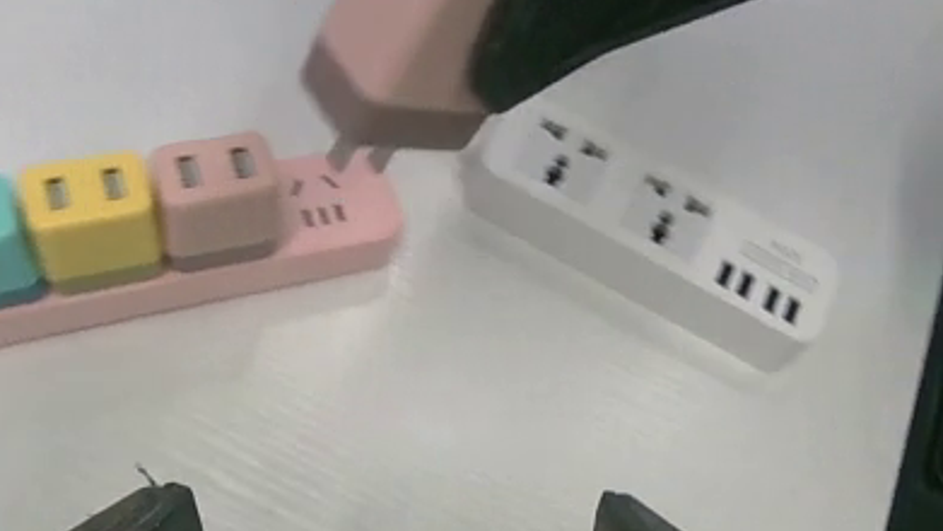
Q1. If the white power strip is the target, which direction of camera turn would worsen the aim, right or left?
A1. left

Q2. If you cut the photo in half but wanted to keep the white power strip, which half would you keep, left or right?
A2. right

